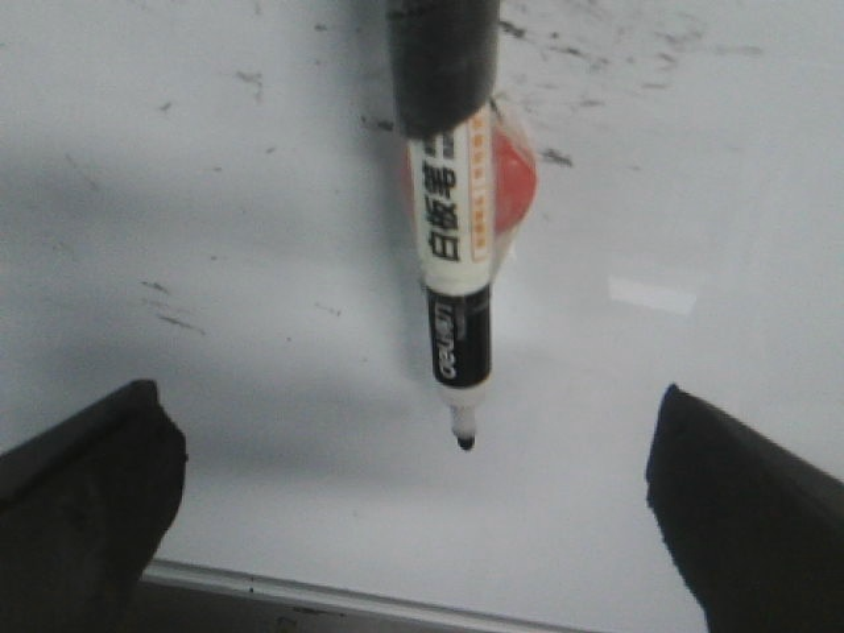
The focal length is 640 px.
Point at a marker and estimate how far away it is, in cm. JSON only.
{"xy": [452, 177], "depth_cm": 11.8}
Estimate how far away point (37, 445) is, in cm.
7.5
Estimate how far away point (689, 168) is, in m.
0.144
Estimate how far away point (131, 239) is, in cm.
16.7
